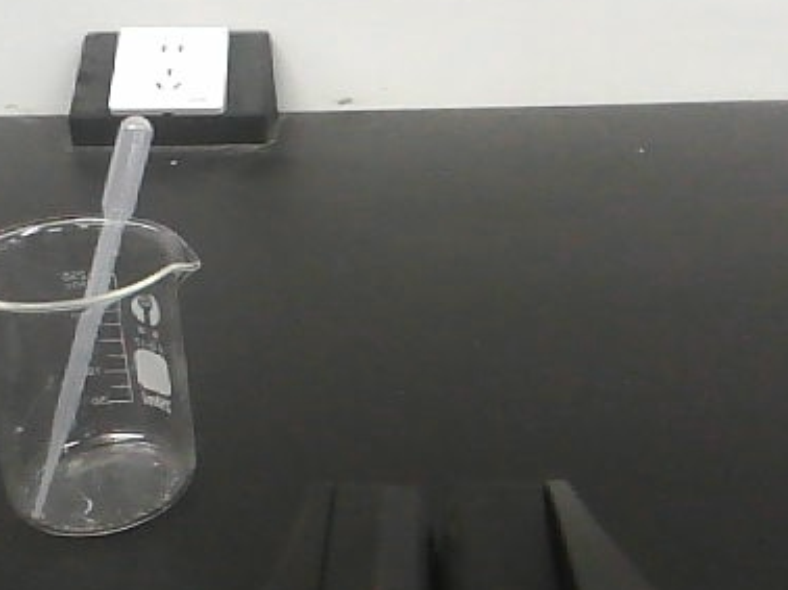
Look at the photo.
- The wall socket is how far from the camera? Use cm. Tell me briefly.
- About 80.8 cm.
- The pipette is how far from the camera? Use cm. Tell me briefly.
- About 33.4 cm.
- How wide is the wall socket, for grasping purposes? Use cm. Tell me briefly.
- 8.7 cm wide.
